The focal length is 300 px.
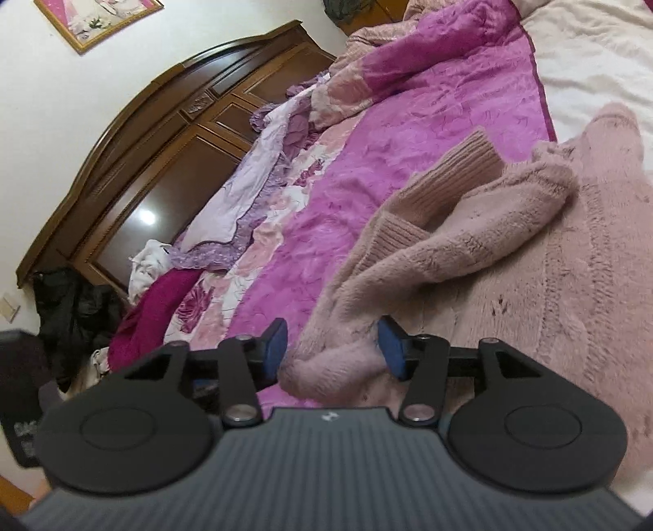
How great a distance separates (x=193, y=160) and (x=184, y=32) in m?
0.856

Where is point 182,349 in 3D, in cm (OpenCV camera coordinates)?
(-4.5, 3.0, 8.1)

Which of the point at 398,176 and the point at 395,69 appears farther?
the point at 395,69

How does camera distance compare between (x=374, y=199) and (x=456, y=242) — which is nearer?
(x=456, y=242)

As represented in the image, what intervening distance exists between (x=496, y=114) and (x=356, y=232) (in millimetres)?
236

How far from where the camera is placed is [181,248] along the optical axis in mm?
752

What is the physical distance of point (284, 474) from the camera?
0.132 ft

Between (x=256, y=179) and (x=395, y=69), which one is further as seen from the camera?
(x=256, y=179)

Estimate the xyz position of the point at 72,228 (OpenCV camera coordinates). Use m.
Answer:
(-0.946, -0.088, 0.806)

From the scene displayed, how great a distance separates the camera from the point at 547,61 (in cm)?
28.6

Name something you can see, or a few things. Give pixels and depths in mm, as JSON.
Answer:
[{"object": "dark brown wooden headboard", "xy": [163, 163], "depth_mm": 1038}]

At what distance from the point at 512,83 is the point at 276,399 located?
499mm

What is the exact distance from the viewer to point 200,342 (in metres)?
0.457

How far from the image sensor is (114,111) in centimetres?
95.9

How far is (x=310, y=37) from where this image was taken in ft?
5.819

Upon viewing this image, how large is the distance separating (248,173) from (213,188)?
16.49 inches

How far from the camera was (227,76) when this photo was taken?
130.7 cm

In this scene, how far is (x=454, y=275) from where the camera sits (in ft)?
0.436
